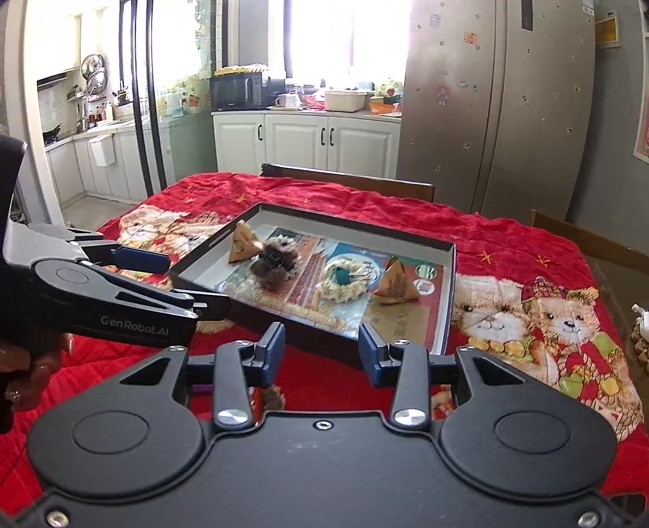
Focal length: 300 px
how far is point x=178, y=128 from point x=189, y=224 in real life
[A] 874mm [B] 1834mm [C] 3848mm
[B] 1834mm
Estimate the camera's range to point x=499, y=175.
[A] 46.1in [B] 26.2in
[A] 46.1in
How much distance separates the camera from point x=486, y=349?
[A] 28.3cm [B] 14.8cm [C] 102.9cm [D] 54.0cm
[A] 28.3cm
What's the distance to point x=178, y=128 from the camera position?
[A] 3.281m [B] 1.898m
[B] 1.898m
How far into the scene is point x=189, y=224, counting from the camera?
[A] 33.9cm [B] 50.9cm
[B] 50.9cm
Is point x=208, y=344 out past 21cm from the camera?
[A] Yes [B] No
[A] Yes
